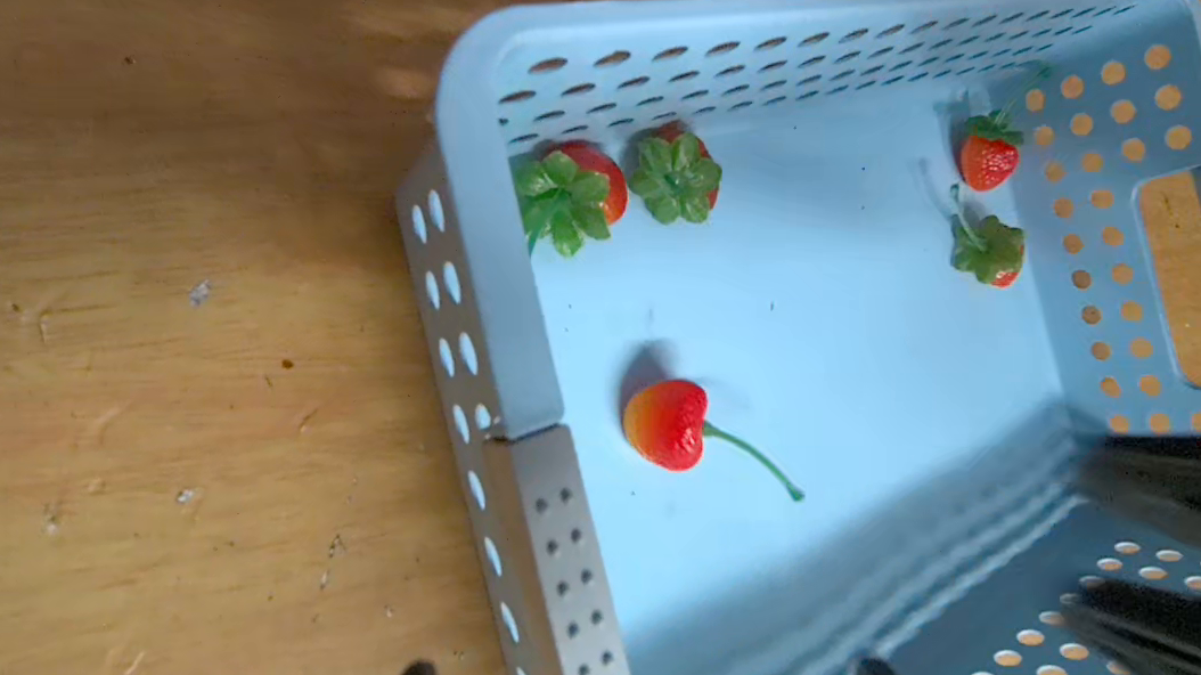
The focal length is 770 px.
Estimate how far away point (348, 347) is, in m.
0.19
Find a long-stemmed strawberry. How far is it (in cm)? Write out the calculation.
Position in the image: (570, 185)
Endpoints: (560, 146), (584, 242)
Size in pixels = √((584 - 560)² + (242 - 146)²) = 99 px
Real size ≈ 2.6 cm
Depth = focal length × real size / size in pixels = 770 × 2.6 / 99 = 20.2 cm
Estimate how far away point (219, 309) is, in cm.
17.9
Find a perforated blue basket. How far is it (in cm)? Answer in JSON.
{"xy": [691, 603], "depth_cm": 23.2}
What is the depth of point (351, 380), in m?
0.19
